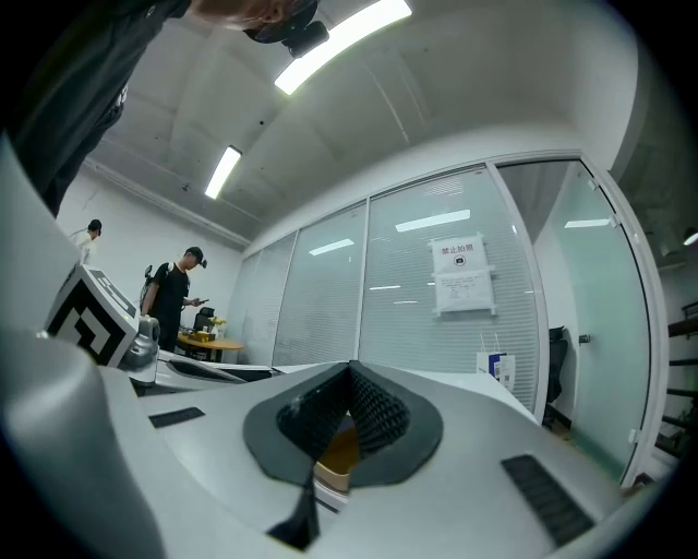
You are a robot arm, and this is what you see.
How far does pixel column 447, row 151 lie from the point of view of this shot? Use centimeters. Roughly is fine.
About 113 cm
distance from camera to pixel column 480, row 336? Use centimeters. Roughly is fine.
About 69 cm
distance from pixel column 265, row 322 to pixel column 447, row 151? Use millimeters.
About 2689 mm
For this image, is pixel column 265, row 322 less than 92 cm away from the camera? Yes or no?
No
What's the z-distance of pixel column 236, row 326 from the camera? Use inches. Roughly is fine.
About 99 in
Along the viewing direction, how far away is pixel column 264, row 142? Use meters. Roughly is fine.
About 1.98 m
